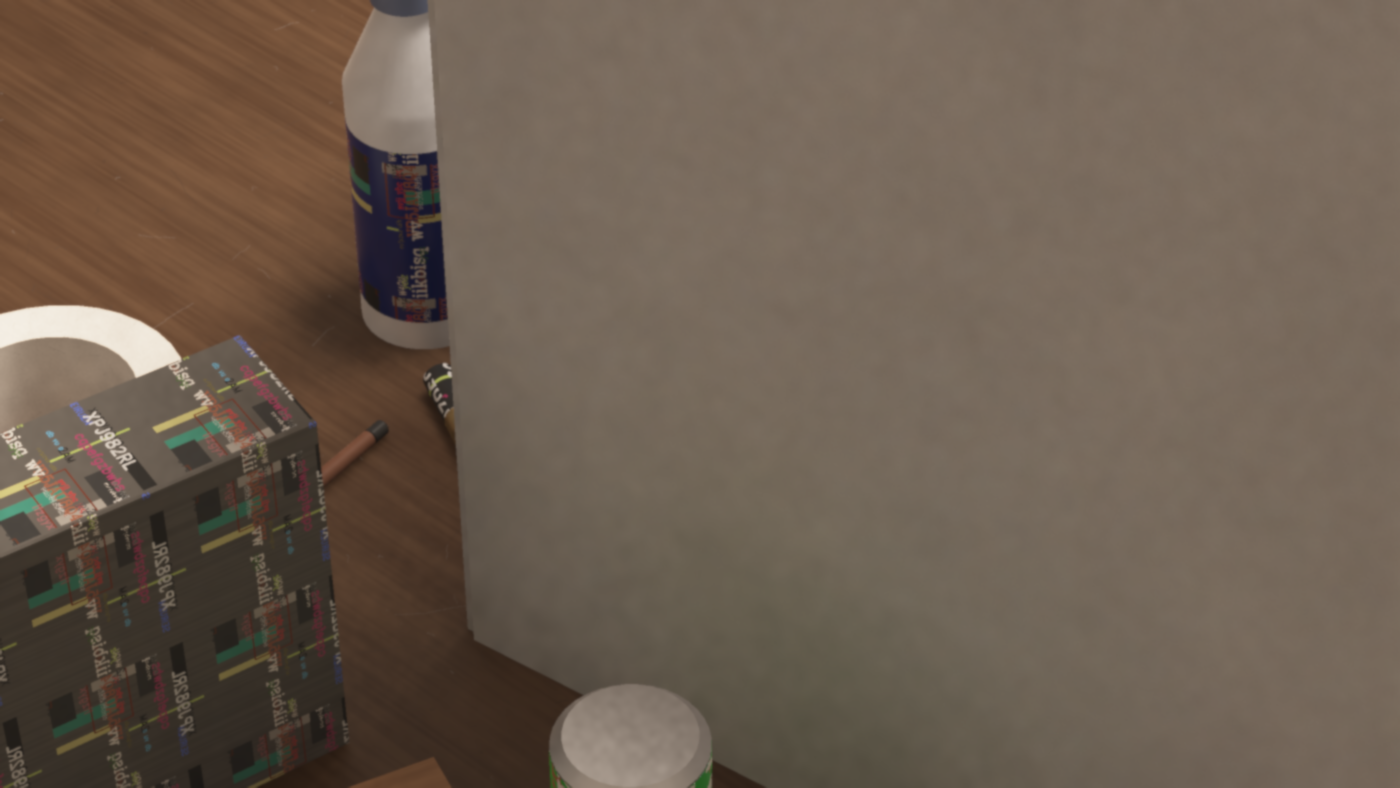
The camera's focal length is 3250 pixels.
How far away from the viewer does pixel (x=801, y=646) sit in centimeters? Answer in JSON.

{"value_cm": 115.6}

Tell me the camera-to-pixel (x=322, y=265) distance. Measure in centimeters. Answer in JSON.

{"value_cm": 144.7}

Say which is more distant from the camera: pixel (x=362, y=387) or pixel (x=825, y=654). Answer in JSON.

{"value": "pixel (x=362, y=387)"}

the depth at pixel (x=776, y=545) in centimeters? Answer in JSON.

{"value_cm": 113.2}

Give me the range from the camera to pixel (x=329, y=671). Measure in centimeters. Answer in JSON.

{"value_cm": 120.2}

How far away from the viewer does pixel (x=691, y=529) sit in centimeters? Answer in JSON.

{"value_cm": 115.4}

